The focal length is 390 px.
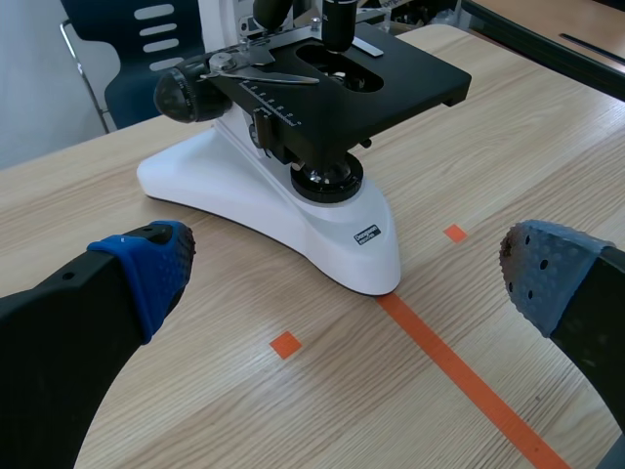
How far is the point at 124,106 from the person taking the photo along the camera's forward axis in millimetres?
1106

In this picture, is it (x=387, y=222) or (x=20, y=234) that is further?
(x=20, y=234)

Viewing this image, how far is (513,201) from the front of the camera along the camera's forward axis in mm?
443

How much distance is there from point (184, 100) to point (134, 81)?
987 millimetres

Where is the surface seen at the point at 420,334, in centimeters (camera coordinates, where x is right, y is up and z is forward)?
(9.1, -8.1, 33.4)

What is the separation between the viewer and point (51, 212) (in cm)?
41.5

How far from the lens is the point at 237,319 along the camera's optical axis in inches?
13.33

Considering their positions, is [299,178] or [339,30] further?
[299,178]

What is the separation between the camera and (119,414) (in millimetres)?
286

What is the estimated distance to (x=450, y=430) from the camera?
0.285 meters

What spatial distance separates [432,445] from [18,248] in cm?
42.3

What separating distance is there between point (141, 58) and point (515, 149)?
1110 mm

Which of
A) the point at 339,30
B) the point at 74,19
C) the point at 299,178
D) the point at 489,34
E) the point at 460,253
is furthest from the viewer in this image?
the point at 74,19

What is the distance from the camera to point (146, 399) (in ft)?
0.962

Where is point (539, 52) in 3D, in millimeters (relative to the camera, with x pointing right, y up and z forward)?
(423, 357, 717)

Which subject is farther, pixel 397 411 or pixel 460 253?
pixel 460 253

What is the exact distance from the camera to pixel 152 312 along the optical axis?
0.315ft

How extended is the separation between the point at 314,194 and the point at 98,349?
0.851 feet

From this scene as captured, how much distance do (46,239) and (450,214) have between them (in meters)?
0.429

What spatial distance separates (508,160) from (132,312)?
1.674 feet

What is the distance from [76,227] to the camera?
403 mm

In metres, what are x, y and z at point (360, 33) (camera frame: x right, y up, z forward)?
(0.036, 0.165, 0.302)

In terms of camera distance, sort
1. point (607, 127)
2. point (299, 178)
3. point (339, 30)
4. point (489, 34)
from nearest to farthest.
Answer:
1. point (339, 30)
2. point (299, 178)
3. point (607, 127)
4. point (489, 34)
